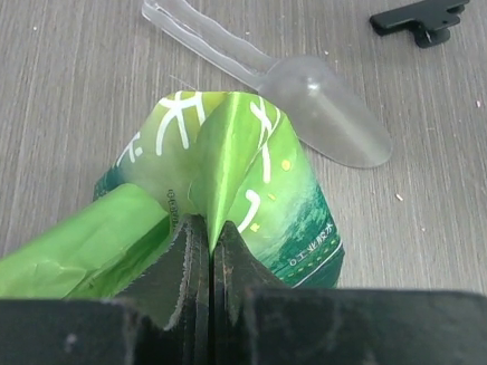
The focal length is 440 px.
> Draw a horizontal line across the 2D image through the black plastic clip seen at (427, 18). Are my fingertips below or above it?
below
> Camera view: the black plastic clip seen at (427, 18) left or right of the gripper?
right
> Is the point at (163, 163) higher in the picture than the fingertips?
yes
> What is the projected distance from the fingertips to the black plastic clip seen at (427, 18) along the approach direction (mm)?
271
